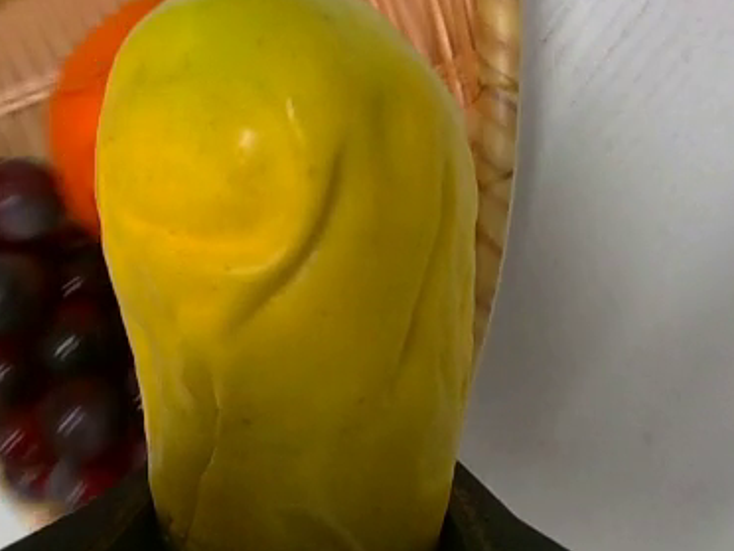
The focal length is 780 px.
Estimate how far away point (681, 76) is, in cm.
20.2
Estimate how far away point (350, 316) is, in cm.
8.6
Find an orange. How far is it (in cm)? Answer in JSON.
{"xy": [75, 101], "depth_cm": 17.4}
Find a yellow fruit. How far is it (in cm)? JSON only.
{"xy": [285, 180], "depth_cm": 7.7}
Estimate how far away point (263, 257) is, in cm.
8.0
